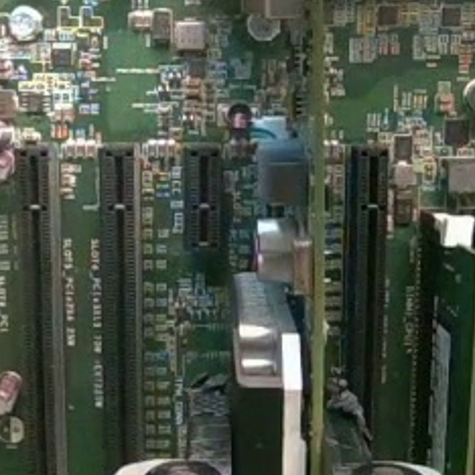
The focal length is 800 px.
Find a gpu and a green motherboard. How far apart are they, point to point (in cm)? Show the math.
Gpu: pixel (268, 400), depth ≈ 13.2 cm
Green motherboard: pixel (169, 74), depth ≈ 19.9 cm
Offset in the image plane ≈ 6.5 cm
Depth offset = 19.9 - 13.2 = 6.7 cm
Distance = √(offset in the image plane² + depth offset²) = √(6.5² + 6.7²) = 9.3 cm
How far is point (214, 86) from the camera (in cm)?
20.0
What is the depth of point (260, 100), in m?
0.201
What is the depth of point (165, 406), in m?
0.209
